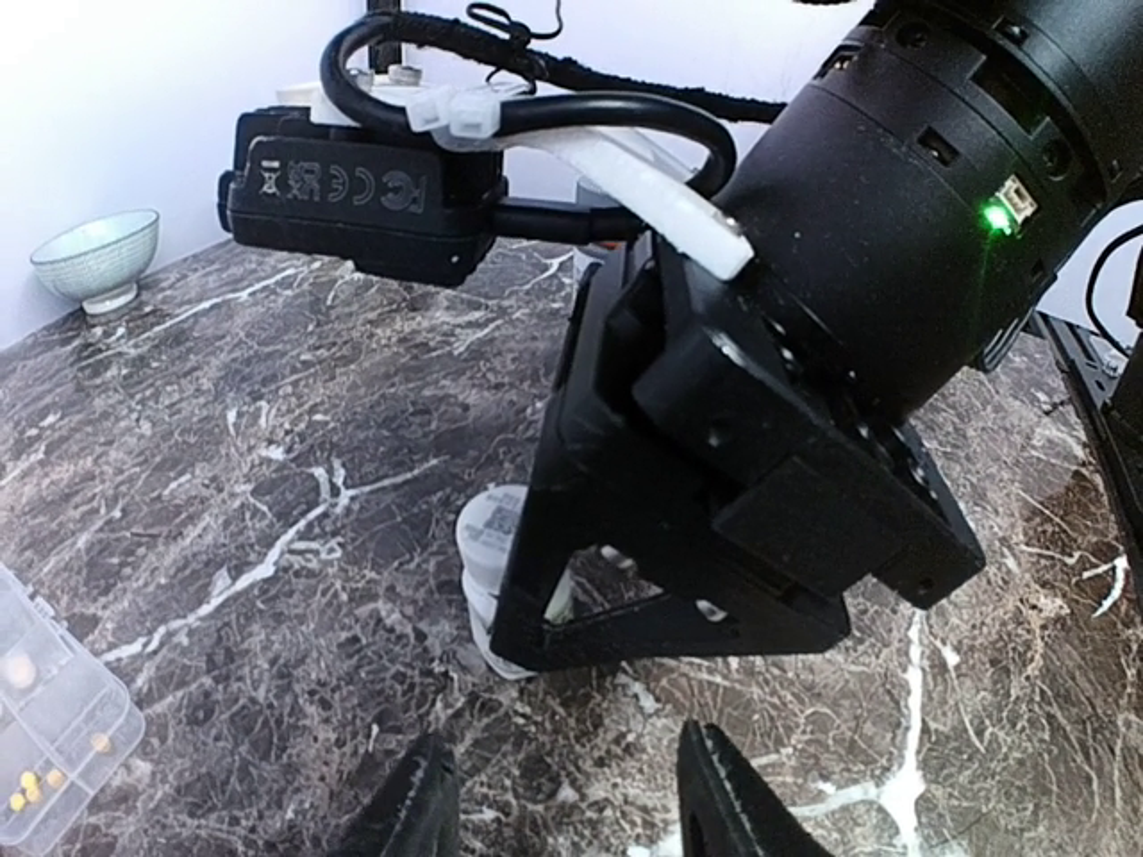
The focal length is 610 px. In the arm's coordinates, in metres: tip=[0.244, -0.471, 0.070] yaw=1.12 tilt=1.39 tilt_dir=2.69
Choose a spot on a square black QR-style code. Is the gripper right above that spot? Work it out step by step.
Square black QR-style code: at (497, 518)
Where the gripper would land: (563, 853)
Gap right in the image: about -0.017 m
Gap up in the image: about 0.065 m
Image right, in the arm's axes = (cos(yaw), sin(yaw)) = (cos(1.12), sin(1.12)) = (0.436, 0.900)
Image up, in the arm's axes = (-sin(yaw), cos(yaw)) = (-0.900, 0.436)
Move = gap right * image right + gap up * image up = -0.017 * (0.436, 0.900) + 0.065 * (-0.900, 0.436) = (-0.066, 0.013) m
New position = tip + move = (0.244, -0.471) + (-0.066, 0.013) = (0.178, -0.458) m
Length of the move = sqrt((-0.066)^2 + 0.013^2) = 0.067 m
Lined up (within 0.02 m)? 0.067 >= 0.02, so no
